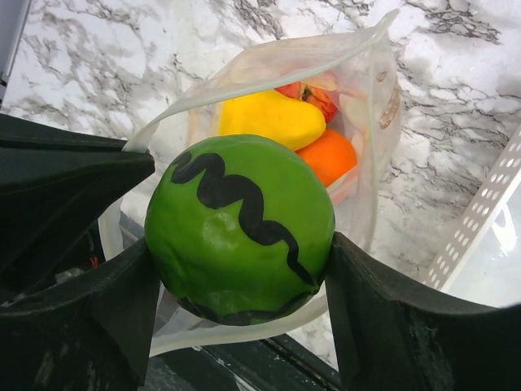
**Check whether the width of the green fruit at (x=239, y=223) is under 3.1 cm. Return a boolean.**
False

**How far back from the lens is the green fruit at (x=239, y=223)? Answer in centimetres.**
Maybe 10.6 cm.

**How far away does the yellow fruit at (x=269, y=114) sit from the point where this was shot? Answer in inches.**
Roughly 9.9 in from the viewpoint.

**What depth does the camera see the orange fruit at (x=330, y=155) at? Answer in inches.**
It's roughly 10.7 in from the lens.

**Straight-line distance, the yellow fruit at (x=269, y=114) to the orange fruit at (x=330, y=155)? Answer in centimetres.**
Approximately 6.3 cm.

